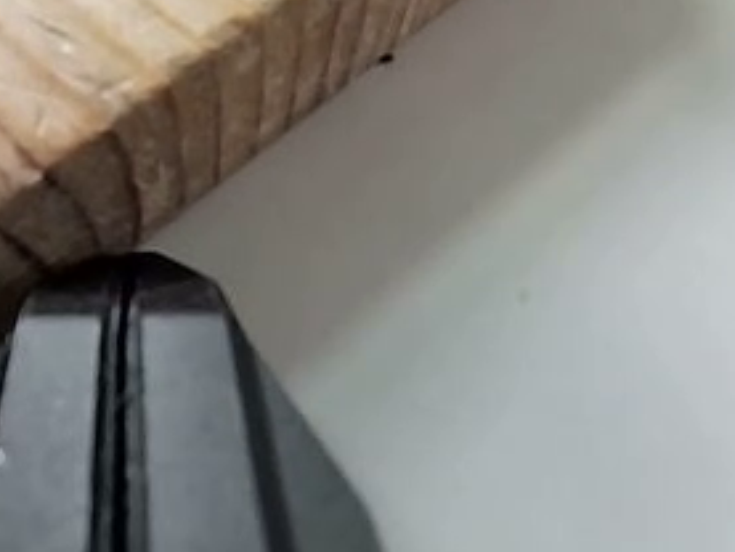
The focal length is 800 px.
The spot at 372,425 has a depth from the camera of ten centimetres.
By my estimate, the spot at 452,311 is eleven centimetres from the camera.
The spot at 704,83 is at a depth of thirteen centimetres.
As the crow flies, the spot at 704,83 to the spot at 372,425 is seven centimetres.
The spot at 269,27 appears at a camera distance of nine centimetres.
Looking through the camera, the spot at 187,269 is about nine centimetres away.
